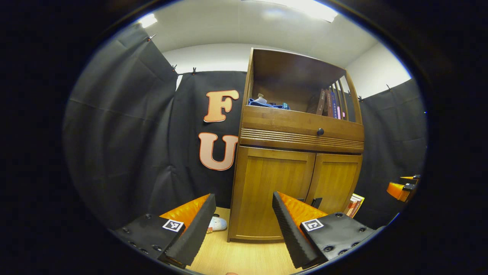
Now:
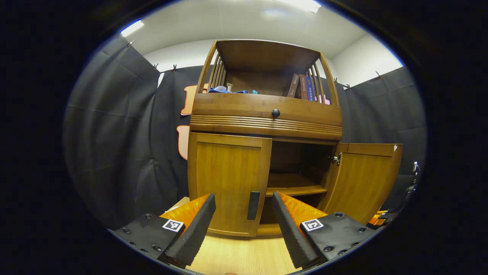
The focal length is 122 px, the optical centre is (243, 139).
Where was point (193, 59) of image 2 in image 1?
[213, 63]
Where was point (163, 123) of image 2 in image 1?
[182, 128]
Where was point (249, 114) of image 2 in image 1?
[299, 131]
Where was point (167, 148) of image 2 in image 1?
[185, 154]
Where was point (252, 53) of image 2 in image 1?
[283, 65]
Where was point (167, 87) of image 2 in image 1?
[187, 90]
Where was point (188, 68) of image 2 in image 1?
[208, 72]
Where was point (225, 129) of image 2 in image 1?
[276, 144]
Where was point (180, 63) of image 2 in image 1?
[199, 67]
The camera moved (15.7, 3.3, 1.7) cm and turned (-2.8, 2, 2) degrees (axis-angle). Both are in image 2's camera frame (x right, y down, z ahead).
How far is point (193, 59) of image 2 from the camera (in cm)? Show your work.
Same point in image 1: (213, 63)
Lens distortion: too large to triangulate
Depth by eye ≈ 101.3 cm
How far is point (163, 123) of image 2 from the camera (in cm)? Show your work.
Same point in image 1: (182, 128)
Lens distortion: too large to triangulate
Depth by eye ≈ 91.1 cm
